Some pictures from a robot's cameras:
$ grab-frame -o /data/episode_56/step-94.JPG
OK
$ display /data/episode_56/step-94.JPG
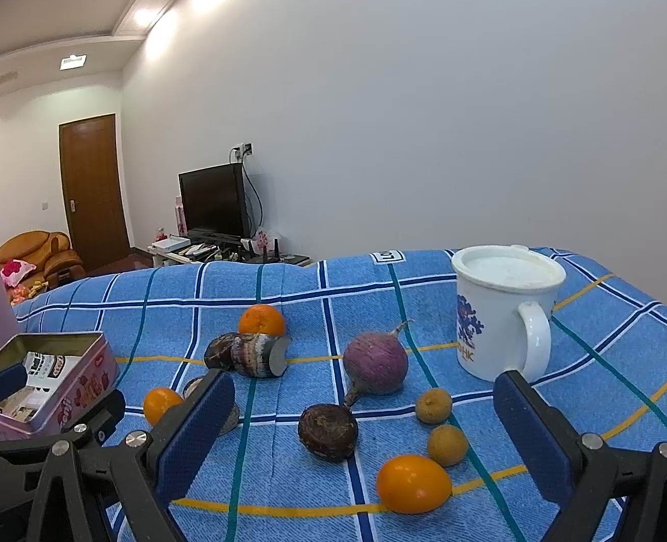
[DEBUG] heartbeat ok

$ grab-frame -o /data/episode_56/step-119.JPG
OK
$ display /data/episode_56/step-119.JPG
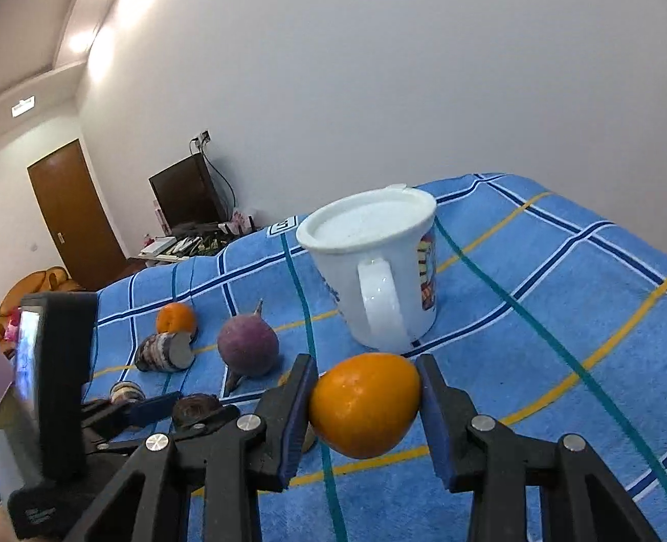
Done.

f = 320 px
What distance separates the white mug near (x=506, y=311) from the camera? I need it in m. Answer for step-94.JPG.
0.203 m

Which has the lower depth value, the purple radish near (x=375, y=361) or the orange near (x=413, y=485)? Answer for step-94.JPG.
the orange

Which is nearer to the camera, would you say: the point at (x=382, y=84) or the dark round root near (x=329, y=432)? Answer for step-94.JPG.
the dark round root near (x=329, y=432)

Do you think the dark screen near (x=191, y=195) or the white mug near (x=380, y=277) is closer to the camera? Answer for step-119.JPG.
the white mug

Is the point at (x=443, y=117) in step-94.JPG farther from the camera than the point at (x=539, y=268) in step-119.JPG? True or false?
true

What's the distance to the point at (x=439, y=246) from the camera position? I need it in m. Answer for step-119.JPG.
0.294 m

